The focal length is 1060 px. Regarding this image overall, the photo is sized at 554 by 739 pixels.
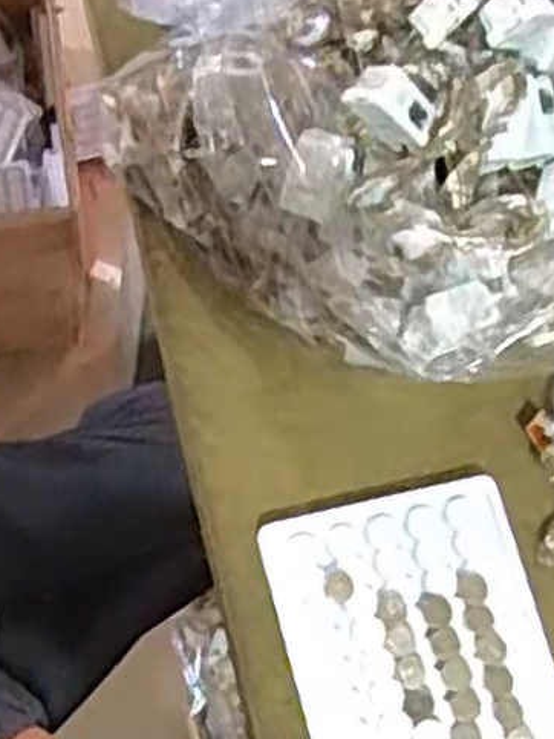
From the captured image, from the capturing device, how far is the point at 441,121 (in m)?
0.36

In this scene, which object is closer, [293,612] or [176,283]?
[293,612]

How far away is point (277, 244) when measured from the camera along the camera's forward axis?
1.229 ft

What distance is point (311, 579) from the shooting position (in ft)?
1.26

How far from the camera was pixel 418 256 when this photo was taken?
36.3cm

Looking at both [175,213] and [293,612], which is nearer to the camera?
[293,612]

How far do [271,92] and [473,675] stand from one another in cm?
21.6

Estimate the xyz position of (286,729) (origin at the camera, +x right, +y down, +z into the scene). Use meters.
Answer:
(0.004, 0.130, 0.373)

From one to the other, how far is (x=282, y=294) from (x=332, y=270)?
0.02 meters

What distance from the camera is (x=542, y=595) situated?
404mm

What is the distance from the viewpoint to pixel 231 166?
14.99 inches

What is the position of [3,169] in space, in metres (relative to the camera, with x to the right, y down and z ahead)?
(-0.262, -0.189, 1.039)

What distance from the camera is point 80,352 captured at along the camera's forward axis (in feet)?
4.00

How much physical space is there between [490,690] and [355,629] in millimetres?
53

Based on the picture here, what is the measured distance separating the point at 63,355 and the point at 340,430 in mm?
819

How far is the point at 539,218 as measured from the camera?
0.34 meters

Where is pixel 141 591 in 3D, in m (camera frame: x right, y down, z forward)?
(-0.077, 0.127, 0.594)

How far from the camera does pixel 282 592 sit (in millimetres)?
381

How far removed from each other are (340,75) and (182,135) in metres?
0.07

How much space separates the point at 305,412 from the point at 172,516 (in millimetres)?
188

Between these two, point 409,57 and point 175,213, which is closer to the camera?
point 409,57
